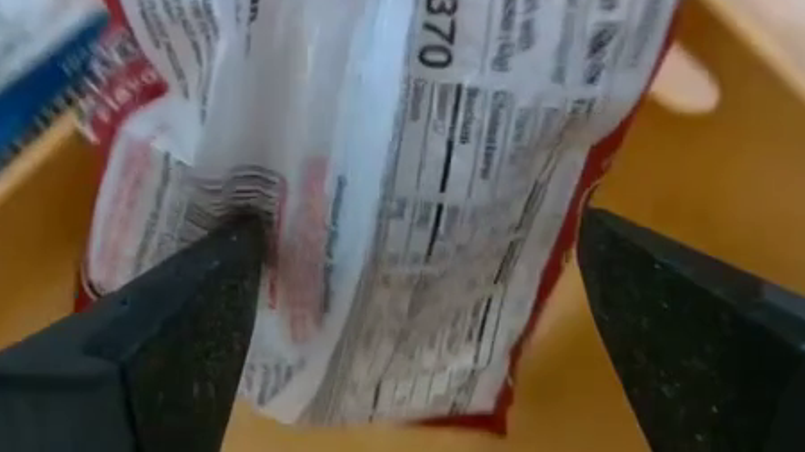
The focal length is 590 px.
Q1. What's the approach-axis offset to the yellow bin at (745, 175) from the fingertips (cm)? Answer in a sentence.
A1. To be level with the yellow bin, the gripper must still advance 0.8 centimetres.

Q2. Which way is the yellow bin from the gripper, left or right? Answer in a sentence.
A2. The lateral correction needed for the yellow bin is to the right.

